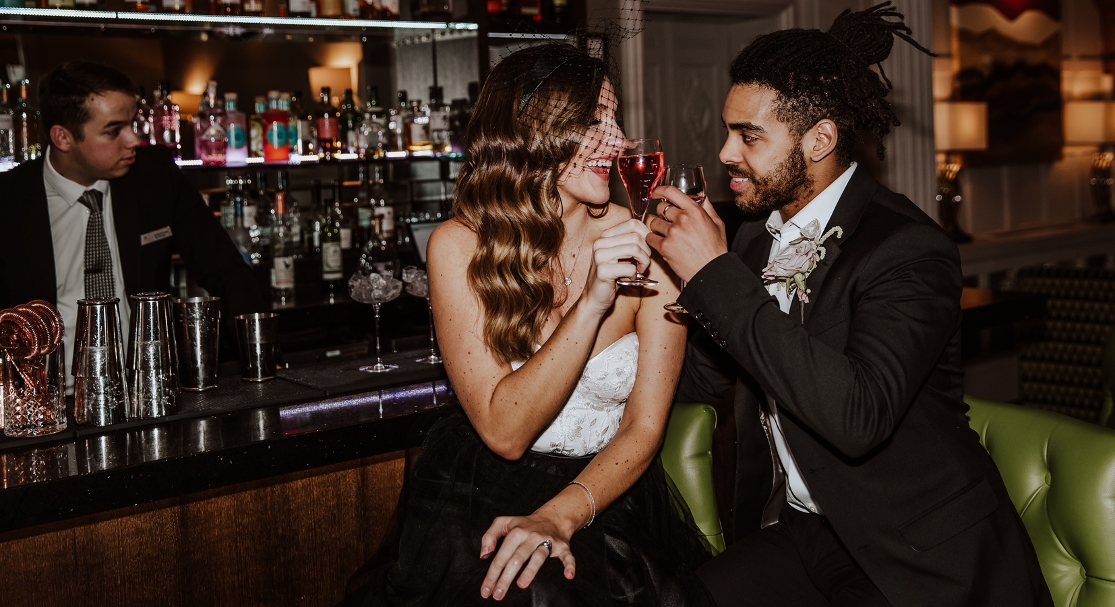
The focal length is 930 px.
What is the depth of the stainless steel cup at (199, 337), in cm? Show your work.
Endpoints: (196, 297), (196, 391)
Actual size ≈ 23.7 cm
Apparent size = 391 - 297 = 94 px
Distance from the camera = focal length * actual size / apparent size = 930 * 23.7 / 94 = 234.5 cm
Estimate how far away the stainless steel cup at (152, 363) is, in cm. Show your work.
Endpoints: (148, 291), (153, 418)
Actual size ≈ 28.5 cm
Apparent size = sqrt((153 - 148)^2 + (418 - 291)^2) = 127 px
Distance from the camera = focal length * actual size / apparent size = 930 * 28.5 / 127 = 208.7 cm
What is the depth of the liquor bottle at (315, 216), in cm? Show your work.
Endpoints: (318, 179), (310, 252)
Actual size ≈ 32.1 cm
Apparent size = sqrt((318 - 310)^2 + (252 - 179)^2) = 73 px
Distance from the camera = focal length * actual size / apparent size = 930 * 32.1 / 73 = 408.9 cm
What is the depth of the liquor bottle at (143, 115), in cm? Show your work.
Endpoints: (140, 85), (145, 145)
Actual size ≈ 23.6 cm
Apparent size = sqrt((145 - 140)^2 + (145 - 85)^2) = 60 px
Distance from the camera = focal length * actual size / apparent size = 930 * 23.6 / 60 = 365.8 cm
